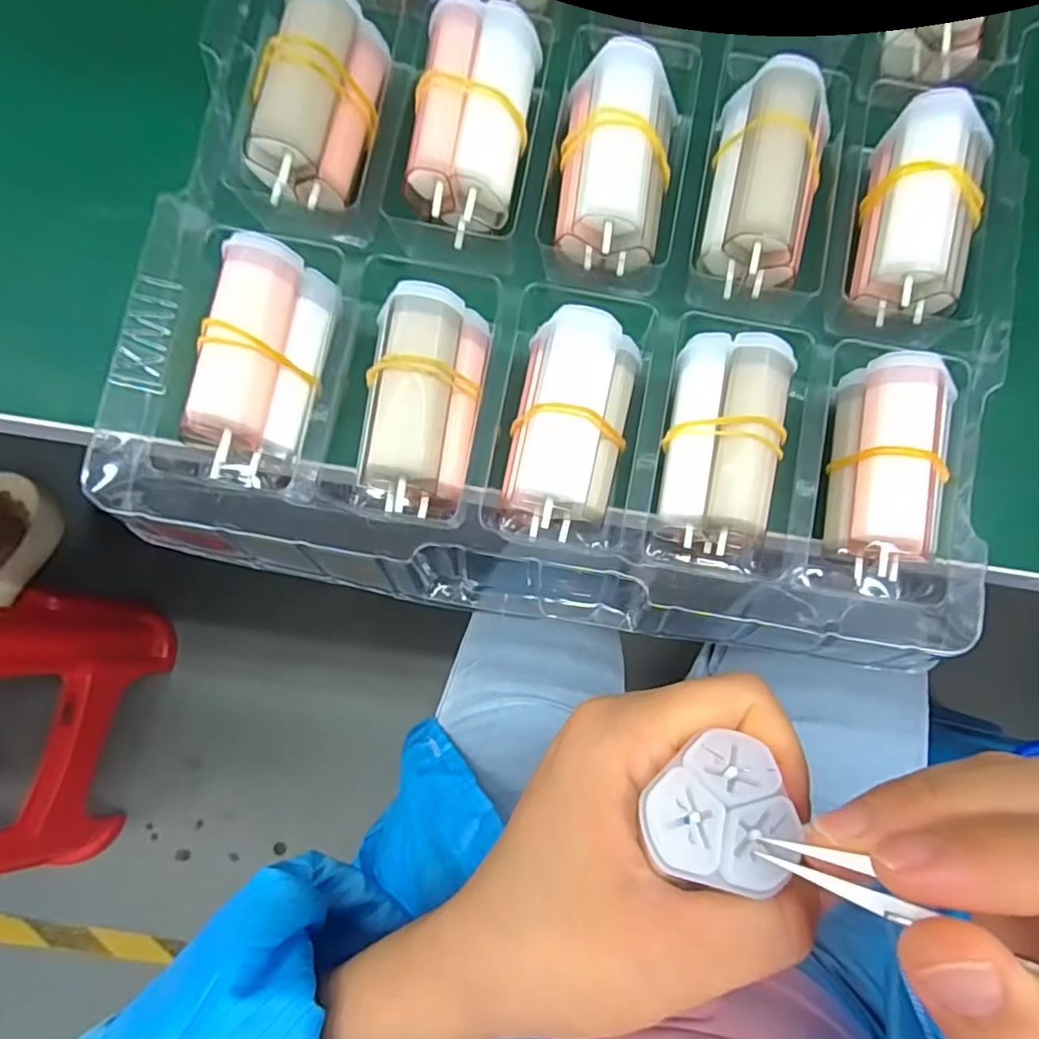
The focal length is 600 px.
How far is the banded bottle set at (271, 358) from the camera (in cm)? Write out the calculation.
Edge pixels: (269, 236), (211, 478)
Actual size ≈ 8.1 cm
Size in the image = √((269 − 211)² + (478 − 236)²) = 249 px
Depth = focal length × actual size / size in the image = 600 × 8.1 / 249 = 19.5 cm
